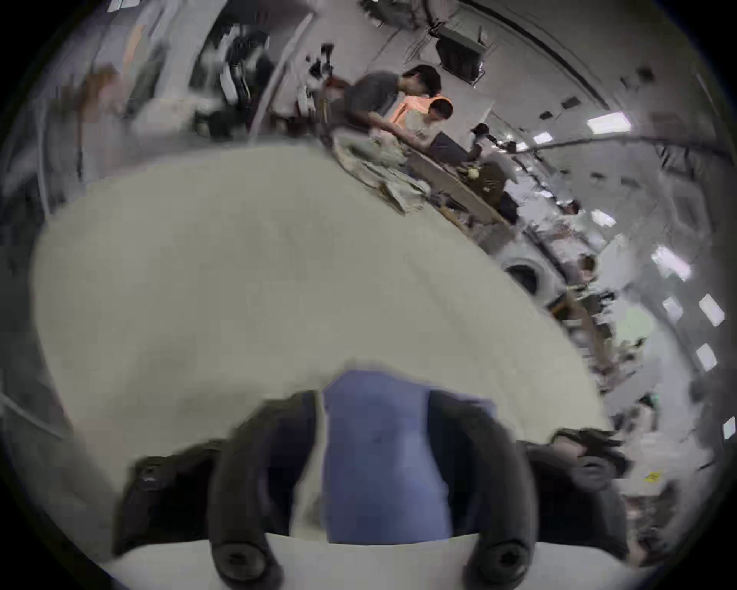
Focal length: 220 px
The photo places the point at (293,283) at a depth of 22 cm.
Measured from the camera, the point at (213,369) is 13 cm away.
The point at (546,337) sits 61 cm from the camera.
